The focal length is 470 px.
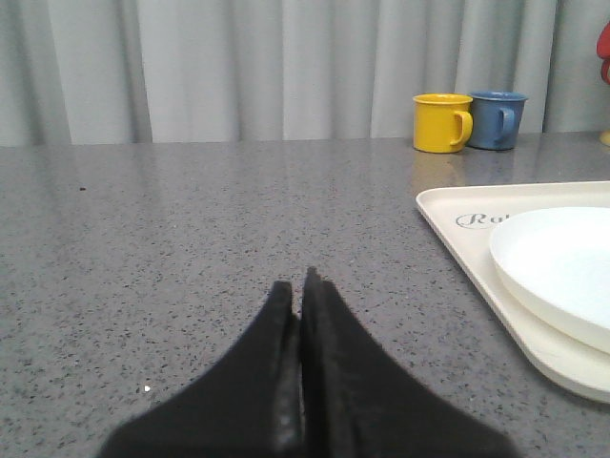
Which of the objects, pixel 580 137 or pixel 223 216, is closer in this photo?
pixel 223 216

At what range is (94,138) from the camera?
0.70 metres

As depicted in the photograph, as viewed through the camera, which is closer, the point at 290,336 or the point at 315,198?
the point at 290,336

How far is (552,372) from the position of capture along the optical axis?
0.715 feet

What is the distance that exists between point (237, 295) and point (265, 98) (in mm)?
454

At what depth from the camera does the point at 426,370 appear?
234mm

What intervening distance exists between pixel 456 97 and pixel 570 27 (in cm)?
20.9

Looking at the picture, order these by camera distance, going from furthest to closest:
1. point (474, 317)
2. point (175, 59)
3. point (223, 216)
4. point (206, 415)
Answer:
point (175, 59), point (223, 216), point (474, 317), point (206, 415)

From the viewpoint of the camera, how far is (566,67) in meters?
0.69

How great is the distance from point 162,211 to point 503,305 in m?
0.31

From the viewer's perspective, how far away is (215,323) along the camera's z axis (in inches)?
10.76

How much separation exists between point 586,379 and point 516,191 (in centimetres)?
25.3

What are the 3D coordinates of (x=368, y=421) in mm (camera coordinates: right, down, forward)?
(8, 28, 62)

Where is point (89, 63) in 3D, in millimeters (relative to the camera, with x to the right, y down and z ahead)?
(-303, -201, 658)

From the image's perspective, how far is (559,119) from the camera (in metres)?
0.72

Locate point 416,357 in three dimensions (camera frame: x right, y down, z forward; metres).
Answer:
(0.057, 0.077, 0.243)

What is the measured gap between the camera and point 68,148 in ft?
2.29

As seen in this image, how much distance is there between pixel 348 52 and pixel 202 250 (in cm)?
43.4

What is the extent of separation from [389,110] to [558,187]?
12.05 inches

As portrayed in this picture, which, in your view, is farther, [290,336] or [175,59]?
[175,59]

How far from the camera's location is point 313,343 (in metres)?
0.10

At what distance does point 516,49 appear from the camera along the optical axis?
688 millimetres

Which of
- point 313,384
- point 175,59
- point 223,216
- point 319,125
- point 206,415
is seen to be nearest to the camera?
point 206,415
